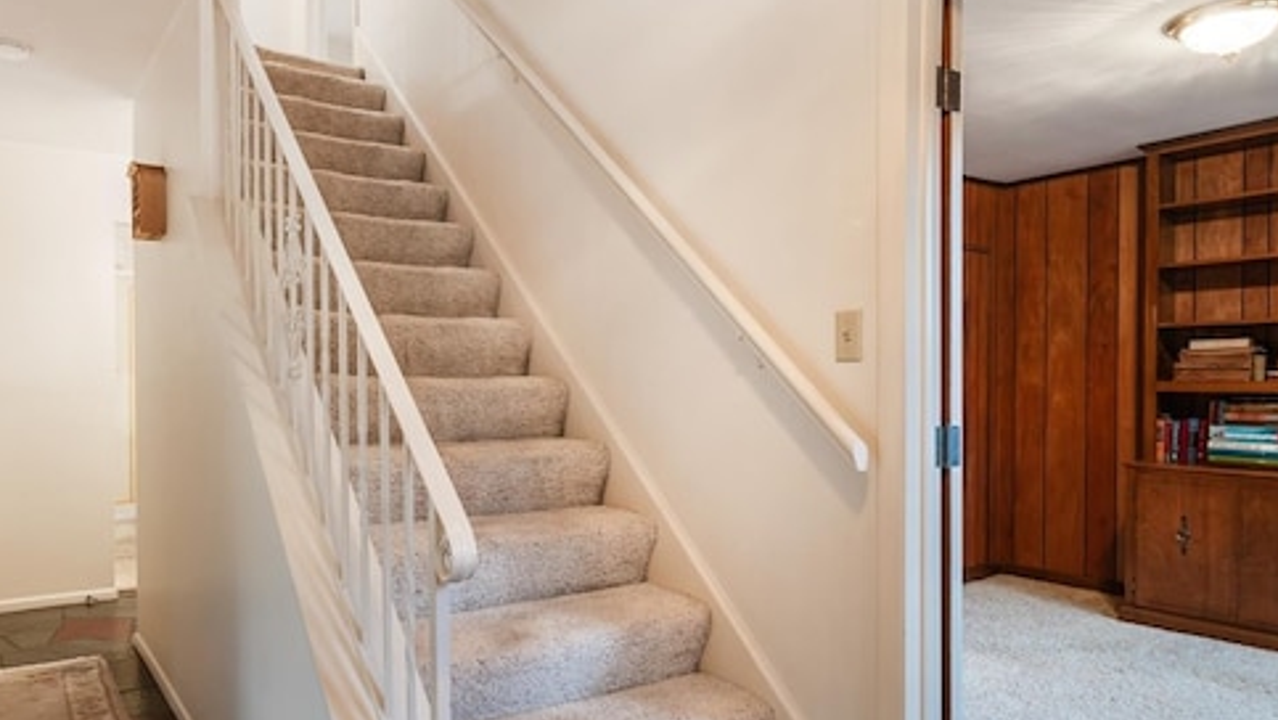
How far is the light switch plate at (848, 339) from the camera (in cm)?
180.5
